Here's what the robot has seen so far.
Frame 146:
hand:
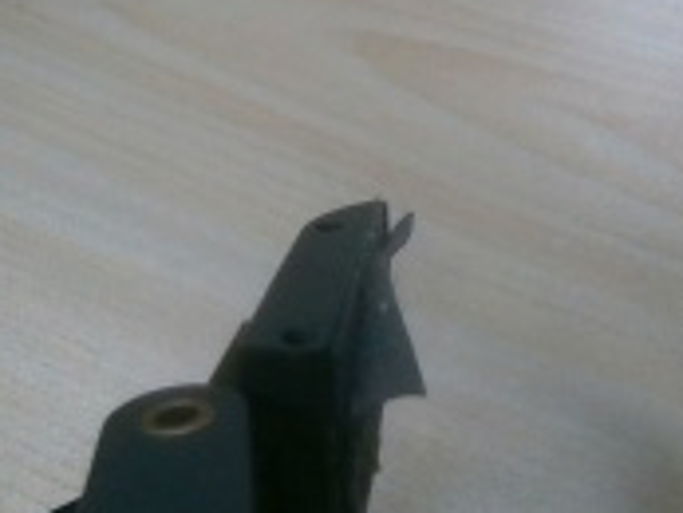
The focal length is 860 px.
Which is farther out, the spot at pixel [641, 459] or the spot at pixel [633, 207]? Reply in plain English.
The spot at pixel [633, 207] is deeper.
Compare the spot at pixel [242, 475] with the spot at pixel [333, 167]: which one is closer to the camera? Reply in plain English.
The closer one is the spot at pixel [242, 475].
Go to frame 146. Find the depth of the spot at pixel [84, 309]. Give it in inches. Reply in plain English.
5.6 in, roughly.
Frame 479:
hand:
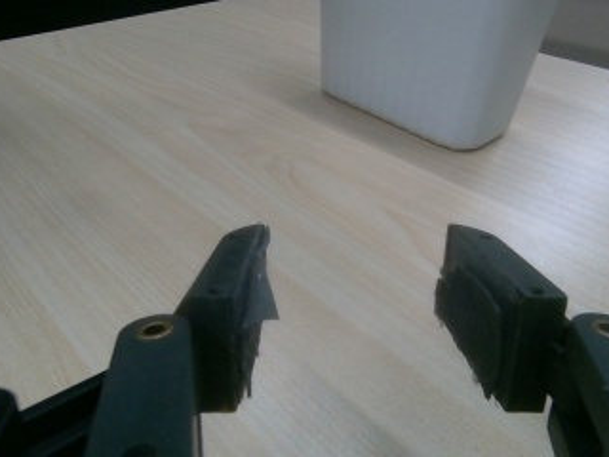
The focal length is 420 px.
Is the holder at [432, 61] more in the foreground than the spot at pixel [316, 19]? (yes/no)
yes
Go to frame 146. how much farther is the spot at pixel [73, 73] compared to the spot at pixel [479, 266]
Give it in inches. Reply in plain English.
Estimated 1.5 in.
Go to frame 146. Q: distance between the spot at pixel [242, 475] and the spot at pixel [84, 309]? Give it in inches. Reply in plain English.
roughly 3.5 in
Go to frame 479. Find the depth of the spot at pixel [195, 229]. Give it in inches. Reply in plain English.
8.1 in.
